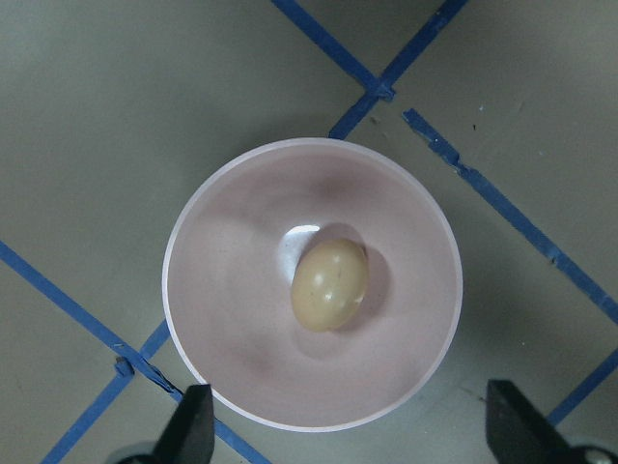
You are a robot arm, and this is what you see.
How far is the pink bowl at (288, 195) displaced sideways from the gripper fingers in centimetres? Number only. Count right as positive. -2.6
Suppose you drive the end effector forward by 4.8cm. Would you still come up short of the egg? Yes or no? Yes.
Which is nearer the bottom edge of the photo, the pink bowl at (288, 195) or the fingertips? The fingertips.
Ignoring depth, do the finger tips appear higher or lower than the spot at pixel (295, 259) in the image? Lower.
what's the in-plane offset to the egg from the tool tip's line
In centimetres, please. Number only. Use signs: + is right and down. [-0.2, -2.0]
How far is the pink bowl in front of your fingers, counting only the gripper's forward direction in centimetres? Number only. 11.3
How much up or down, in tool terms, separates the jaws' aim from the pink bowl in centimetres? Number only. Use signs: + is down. -6.8
